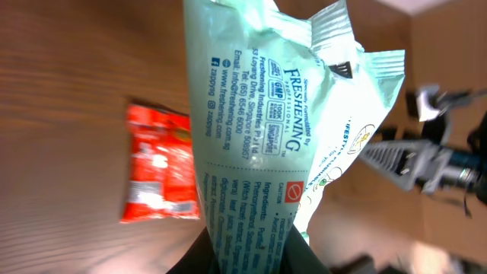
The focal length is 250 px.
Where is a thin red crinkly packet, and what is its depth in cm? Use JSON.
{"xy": [163, 194], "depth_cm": 35.9}
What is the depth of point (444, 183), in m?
0.316
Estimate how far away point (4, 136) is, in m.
0.290
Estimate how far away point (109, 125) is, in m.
0.350
